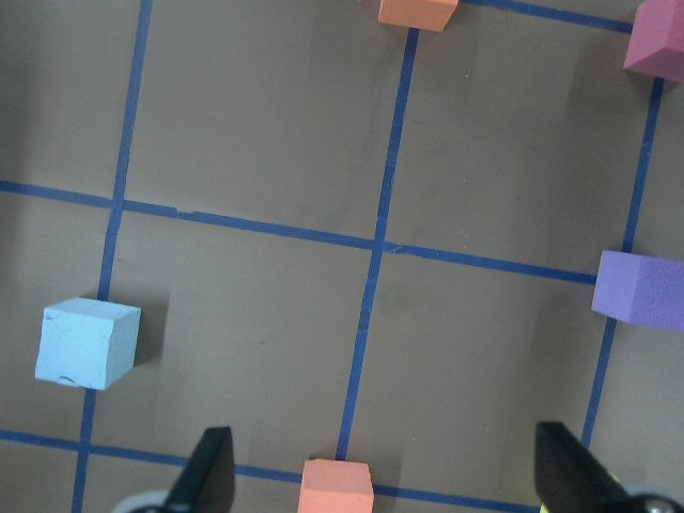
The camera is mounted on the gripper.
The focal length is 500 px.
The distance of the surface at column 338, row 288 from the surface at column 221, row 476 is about 34.2 centimetres.
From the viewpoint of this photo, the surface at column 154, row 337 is 47.2 centimetres away.
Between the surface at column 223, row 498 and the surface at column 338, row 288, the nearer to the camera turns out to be the surface at column 223, row 498.
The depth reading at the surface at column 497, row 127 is 46.3 centimetres.
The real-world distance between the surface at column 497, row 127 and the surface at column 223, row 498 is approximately 41.6 centimetres.
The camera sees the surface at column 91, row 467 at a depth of 48.1 centimetres.
